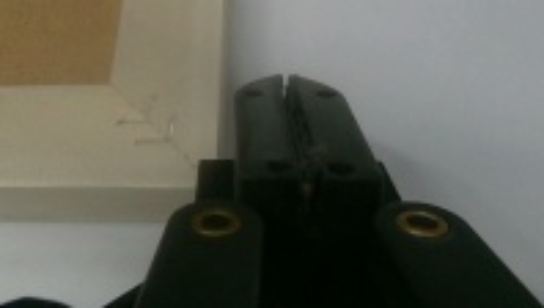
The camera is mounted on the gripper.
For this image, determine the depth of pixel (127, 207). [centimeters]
About 11.6 centimeters from the camera.
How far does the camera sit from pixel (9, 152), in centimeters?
I'd estimate 11.4 centimeters.
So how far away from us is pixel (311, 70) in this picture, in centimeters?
That's 14.2 centimeters.
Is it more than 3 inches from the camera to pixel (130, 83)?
yes
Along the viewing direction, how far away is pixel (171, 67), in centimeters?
Estimated at 11.1 centimeters.
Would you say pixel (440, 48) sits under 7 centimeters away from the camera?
no
